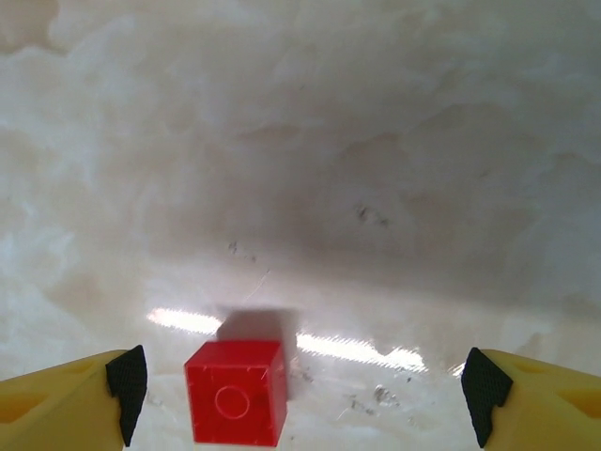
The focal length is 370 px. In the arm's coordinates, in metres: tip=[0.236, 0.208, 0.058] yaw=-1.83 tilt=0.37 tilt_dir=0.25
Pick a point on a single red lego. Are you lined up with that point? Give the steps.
Single red lego: pixel (236, 391)
Spot straight below the gripper: (326, 303)
Gap right in the image ≈ -0.030 m
Gap up in the image ≈ -0.028 m
Image right, in the arm's axes = (cos(yaw), sin(yaw)) = (cos(-1.83), sin(-1.83)) = (-0.256, -0.967)
Image up, in the arm's axes = (-sin(yaw), cos(yaw)) = (0.967, -0.256)
Move = gap right × image right + gap up × image up = -0.030 × (-0.256, -0.967) + (-0.028) × (0.967, -0.256) = (-0.019, 0.036) m
New position = tip + move = (0.236, 0.208) + (-0.019, 0.036) = (0.217, 0.244) m
Length of the move = √((-0.019)² + 0.036²) = 0.041 m
Lined up (within 0.02 m)? 0.041 ≥ 0.02, so no
